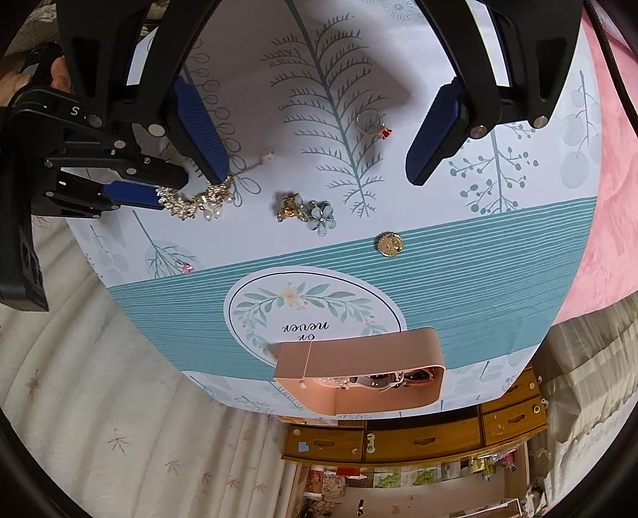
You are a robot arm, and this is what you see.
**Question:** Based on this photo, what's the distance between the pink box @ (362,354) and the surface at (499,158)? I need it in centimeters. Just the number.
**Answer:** 21.2

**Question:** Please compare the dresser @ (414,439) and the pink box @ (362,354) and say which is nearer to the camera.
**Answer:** pink box

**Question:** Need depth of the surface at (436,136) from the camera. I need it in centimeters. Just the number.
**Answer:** 7.9

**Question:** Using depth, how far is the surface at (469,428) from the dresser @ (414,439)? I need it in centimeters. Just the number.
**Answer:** 24.1

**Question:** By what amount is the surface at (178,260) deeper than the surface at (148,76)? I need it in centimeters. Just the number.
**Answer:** 18.0

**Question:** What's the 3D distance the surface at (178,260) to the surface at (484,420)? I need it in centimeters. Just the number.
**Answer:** 115.9

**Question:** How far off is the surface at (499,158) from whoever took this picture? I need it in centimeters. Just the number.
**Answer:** 12.8

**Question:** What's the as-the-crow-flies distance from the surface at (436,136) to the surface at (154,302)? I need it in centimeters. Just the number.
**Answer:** 36.2

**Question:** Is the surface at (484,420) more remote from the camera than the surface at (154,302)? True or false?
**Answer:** True.

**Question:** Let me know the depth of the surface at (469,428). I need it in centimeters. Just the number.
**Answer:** 64.8

